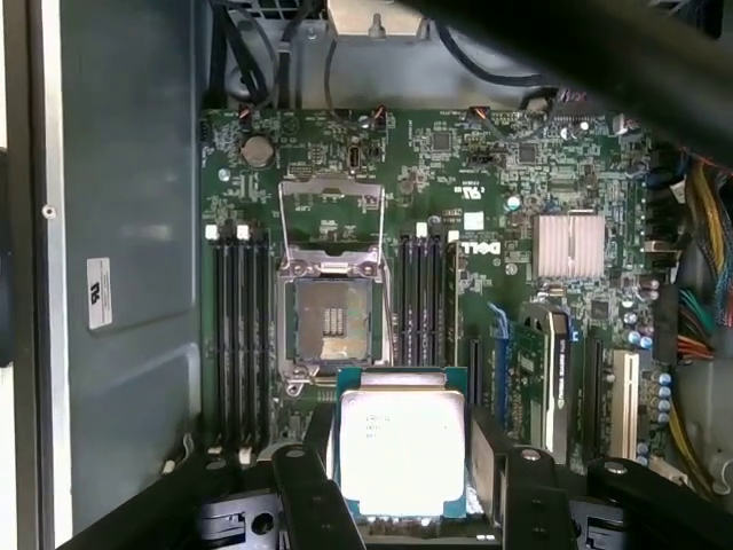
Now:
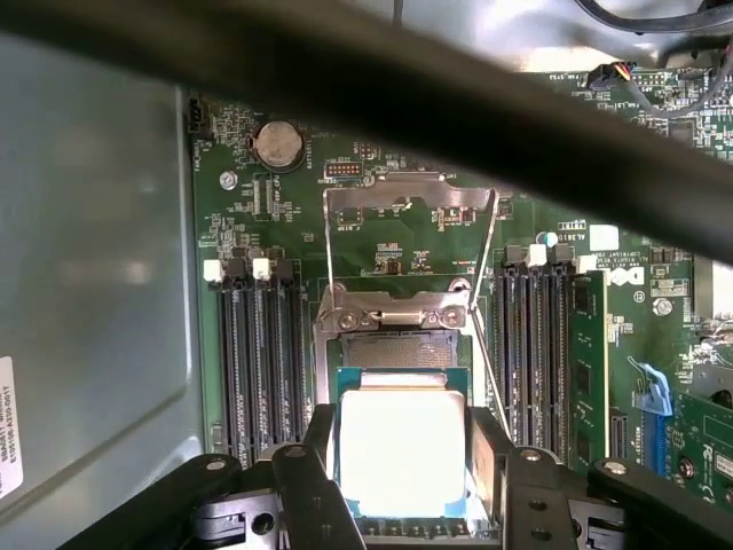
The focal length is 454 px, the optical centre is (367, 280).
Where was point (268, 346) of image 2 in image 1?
[246, 285]
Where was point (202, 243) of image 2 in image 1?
[205, 215]
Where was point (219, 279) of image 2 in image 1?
[215, 237]
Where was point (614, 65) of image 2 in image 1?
[475, 108]
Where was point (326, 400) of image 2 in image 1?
[284, 323]
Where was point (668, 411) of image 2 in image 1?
[505, 335]
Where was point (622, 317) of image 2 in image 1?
[485, 276]
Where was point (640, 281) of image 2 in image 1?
[498, 251]
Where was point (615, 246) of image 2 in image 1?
[481, 227]
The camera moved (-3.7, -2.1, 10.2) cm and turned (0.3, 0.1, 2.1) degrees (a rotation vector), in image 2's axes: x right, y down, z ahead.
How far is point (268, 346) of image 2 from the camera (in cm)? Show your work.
Match in image 1: (246, 285)
Lens distortion: small
With the camera's turn undone = (246, 285) rotated by (-0.3, -0.1, -2.1) degrees = (245, 292)
Parallax in y = 292 - 346 = -54 px
Pixels from centre = 292 - 280 = 12 px
Depth = (focal length * move down - pixels from centre * move ahead) / parallax = (454 * (-2.1) - 12 * 10.2) / (-54) = (-953.4 - 122.4) / (-54) = -1075.8 / (-54) = 19.9 cm
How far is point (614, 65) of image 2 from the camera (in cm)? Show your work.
Match in image 1: (475, 108)
Lens distortion: small
With the camera's turn undone = (475, 108) rotated by (-0.3, -0.1, -2.1) degrees = (468, 107)
Parallax in x = 468 - 614 = -146 px
Pixels from centre = 468 - 367 = 101 px
Depth = (focal length * move right - pixels from centre * move ahead) / parallax = (454 * (-3.7) - 101 * 10.2) / (-146) = (-1679.8 - 1030.2) / (-146) = -2710 / (-146) = 18.6 cm
